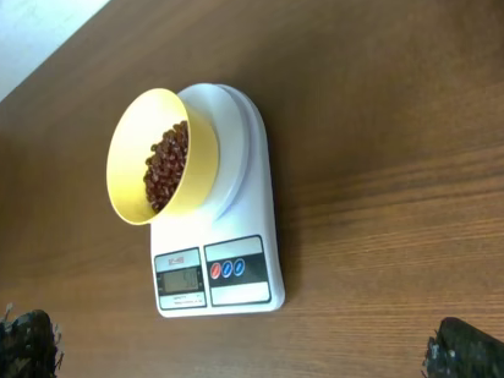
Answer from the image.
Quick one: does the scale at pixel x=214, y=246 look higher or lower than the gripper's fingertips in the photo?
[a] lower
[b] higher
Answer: [b] higher
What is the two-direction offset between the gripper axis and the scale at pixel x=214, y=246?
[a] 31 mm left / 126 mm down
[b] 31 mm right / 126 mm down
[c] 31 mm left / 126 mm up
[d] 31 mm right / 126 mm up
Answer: [a] 31 mm left / 126 mm down
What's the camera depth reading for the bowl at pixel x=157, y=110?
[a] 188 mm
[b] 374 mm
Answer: [b] 374 mm
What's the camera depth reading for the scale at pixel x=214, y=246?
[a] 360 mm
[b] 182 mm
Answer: [a] 360 mm
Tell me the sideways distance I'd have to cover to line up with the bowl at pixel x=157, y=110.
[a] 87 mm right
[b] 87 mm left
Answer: [b] 87 mm left
